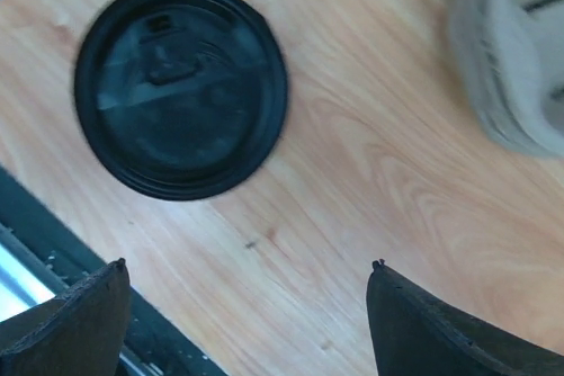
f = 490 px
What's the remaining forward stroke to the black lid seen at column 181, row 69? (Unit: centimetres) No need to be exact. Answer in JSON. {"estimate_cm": 11}
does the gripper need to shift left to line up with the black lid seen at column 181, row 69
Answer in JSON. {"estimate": true}
